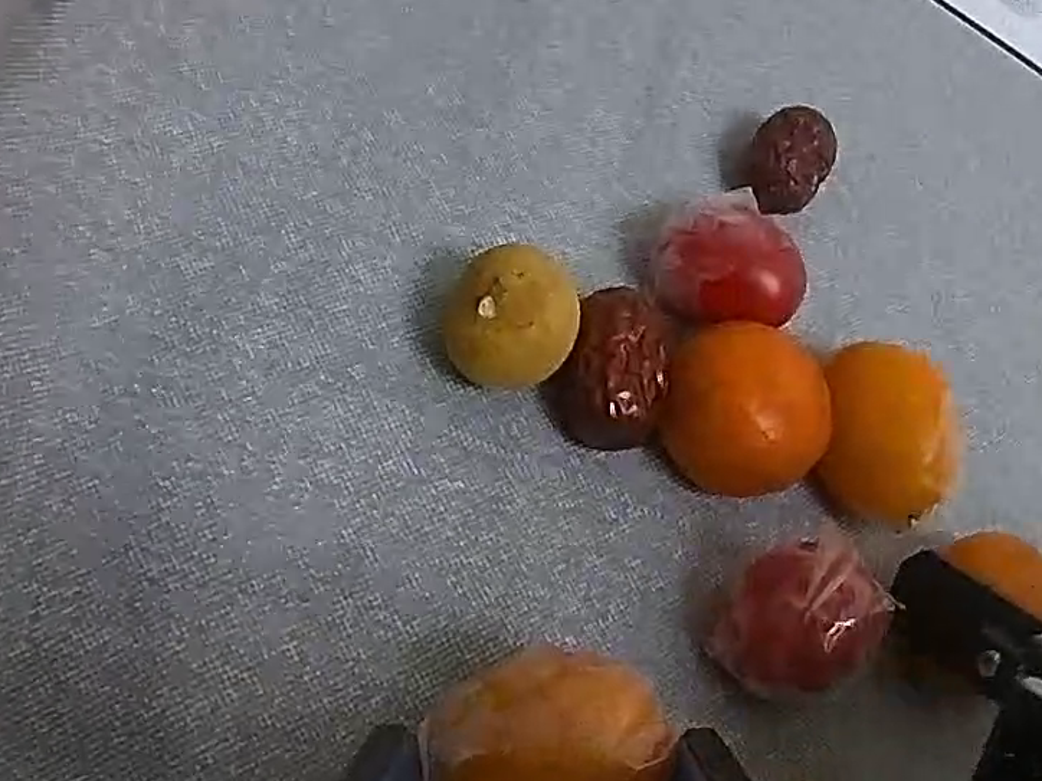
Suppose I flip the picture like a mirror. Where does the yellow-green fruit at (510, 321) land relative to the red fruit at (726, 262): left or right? Right
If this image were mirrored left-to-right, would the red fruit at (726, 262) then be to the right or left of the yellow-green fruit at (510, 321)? Left
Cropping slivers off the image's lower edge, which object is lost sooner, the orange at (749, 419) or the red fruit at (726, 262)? The orange
